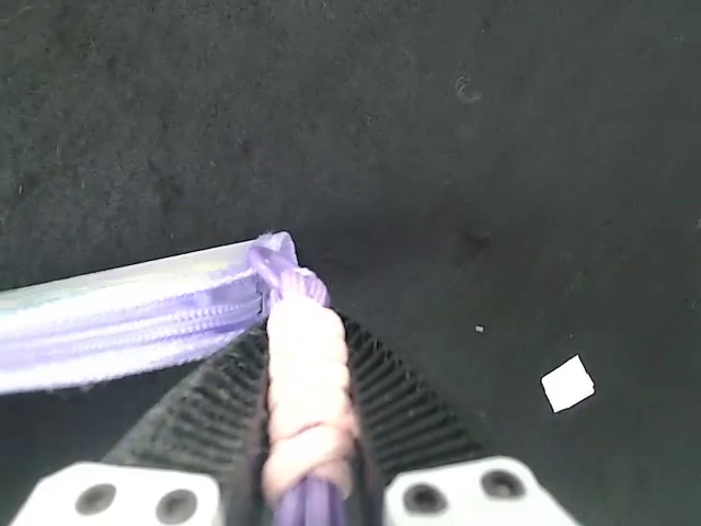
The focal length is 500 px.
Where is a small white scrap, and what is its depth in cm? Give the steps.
Position in the image: (569, 384)
Edge pixels: (546, 396), (587, 373)
Size in the image = sqrt((587 - 546)^2 + (396 - 373)^2) = 47 px
Actual size: about 2.5 cm
Distance from the camera = focal length * actual size / size in the image = 500 * 2.5 / 47 = 26.6 cm
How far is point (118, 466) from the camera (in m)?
0.081
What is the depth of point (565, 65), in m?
0.237
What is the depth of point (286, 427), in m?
0.100
